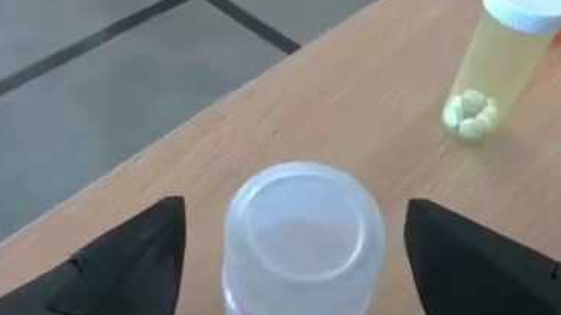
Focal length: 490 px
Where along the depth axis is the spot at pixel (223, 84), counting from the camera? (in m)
~1.593 m
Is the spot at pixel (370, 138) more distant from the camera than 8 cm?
Yes
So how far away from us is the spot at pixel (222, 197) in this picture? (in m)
~0.167 m
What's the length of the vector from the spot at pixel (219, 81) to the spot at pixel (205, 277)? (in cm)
~148.7 cm
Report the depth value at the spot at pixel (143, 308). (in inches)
~3.0 in
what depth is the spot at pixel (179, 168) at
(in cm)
~17.4 cm
